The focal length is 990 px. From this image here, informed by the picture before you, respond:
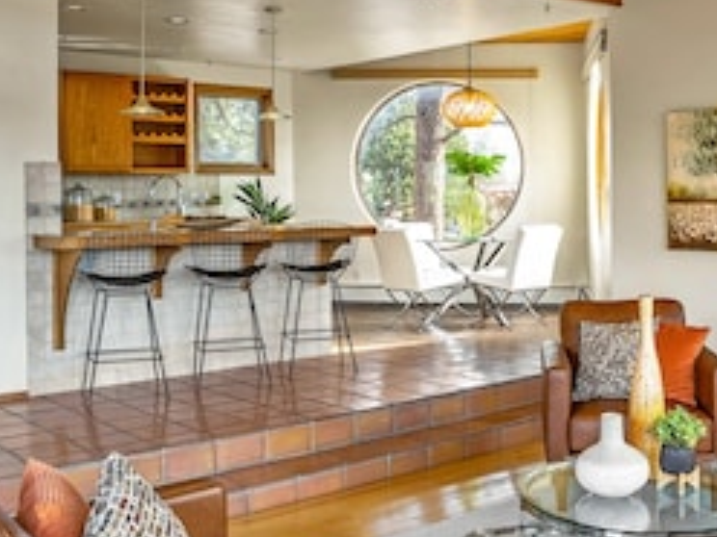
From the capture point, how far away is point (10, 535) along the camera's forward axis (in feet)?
5.97

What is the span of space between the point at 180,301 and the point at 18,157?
1321 mm

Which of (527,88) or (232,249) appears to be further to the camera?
(527,88)

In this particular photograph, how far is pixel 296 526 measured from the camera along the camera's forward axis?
4.35m

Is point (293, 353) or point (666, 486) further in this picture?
point (293, 353)

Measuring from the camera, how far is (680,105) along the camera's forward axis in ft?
19.5

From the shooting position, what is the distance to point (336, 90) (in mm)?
10305

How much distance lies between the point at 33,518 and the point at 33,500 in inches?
1.4

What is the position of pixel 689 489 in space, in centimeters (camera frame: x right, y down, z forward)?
(108, 72, 316)

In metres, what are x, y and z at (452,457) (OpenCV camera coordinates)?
(0.52, 1.00, 5.32)

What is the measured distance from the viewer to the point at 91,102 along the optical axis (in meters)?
8.53

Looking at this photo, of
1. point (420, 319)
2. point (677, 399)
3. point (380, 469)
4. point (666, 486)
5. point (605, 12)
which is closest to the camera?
point (666, 486)

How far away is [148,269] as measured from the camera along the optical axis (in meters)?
6.26

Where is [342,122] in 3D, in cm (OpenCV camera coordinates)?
(-14, -153, 1032)

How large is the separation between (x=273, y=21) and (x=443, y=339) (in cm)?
277

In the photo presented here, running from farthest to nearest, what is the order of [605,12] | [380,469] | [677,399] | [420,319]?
[420,319], [605,12], [380,469], [677,399]

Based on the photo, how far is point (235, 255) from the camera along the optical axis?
263 inches

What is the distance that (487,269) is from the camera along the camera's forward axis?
9185 mm

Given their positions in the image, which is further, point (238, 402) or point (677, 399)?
point (238, 402)

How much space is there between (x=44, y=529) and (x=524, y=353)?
5440 millimetres

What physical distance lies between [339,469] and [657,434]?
79.6 inches

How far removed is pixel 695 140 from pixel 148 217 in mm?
5102

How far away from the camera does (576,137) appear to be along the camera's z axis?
9.69 meters
